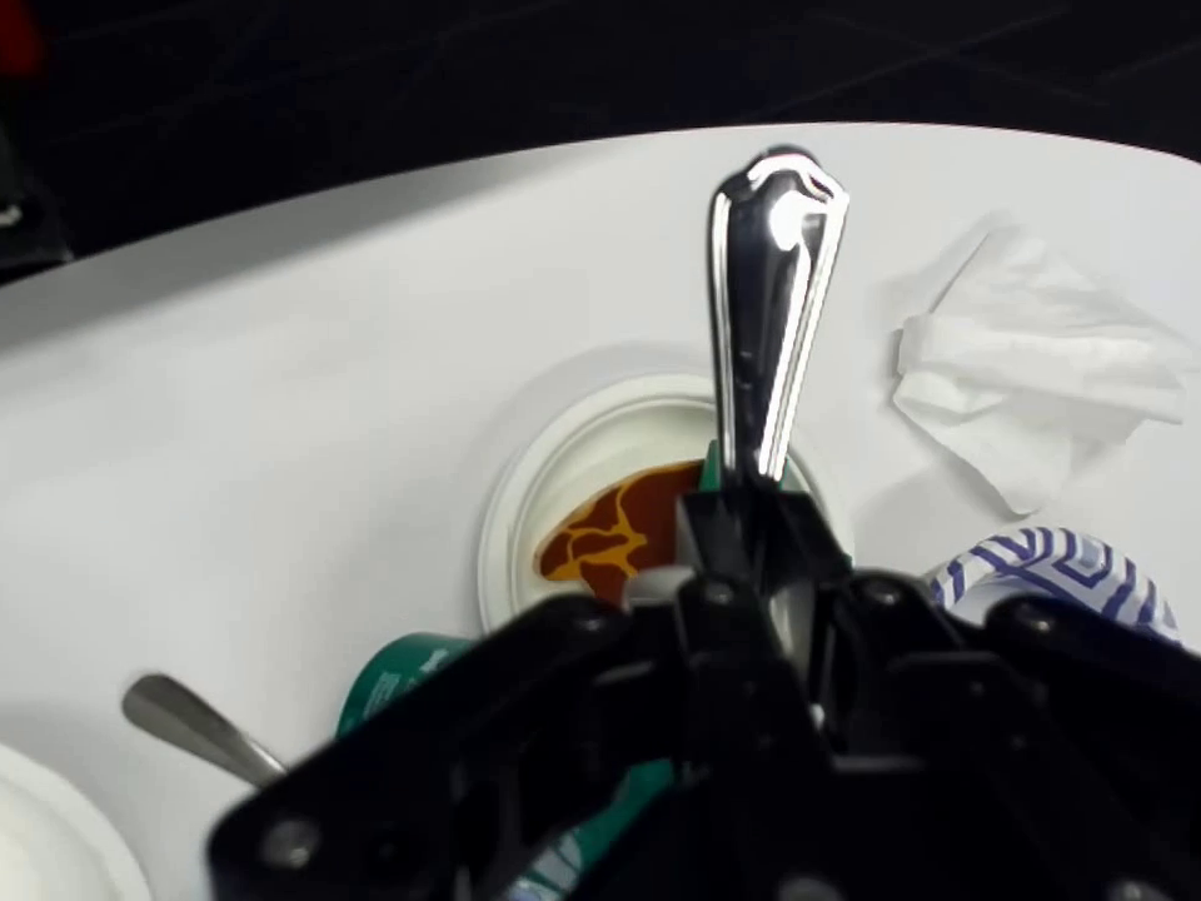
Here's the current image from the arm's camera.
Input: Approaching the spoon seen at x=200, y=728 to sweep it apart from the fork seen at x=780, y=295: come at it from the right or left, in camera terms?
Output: Right.
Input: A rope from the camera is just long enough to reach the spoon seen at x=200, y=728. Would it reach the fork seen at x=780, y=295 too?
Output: Yes.
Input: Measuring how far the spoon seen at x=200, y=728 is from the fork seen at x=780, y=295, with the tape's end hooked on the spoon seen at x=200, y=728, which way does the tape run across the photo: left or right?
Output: Right.
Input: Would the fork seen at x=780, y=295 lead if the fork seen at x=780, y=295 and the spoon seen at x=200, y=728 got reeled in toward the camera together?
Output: Yes.
